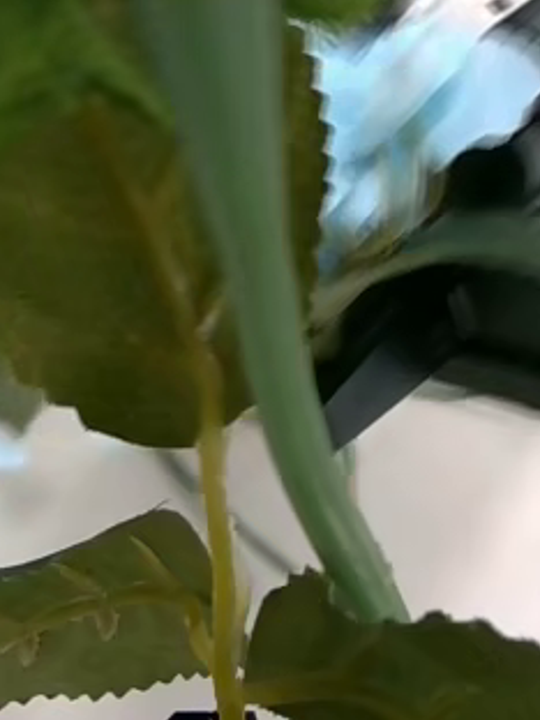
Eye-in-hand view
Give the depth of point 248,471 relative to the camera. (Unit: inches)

Depth: 20.3 inches.

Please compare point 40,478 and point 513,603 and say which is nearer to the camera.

Looks like point 40,478.

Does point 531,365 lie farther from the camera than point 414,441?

no

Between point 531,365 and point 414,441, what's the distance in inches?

Approximately 12.3 inches.

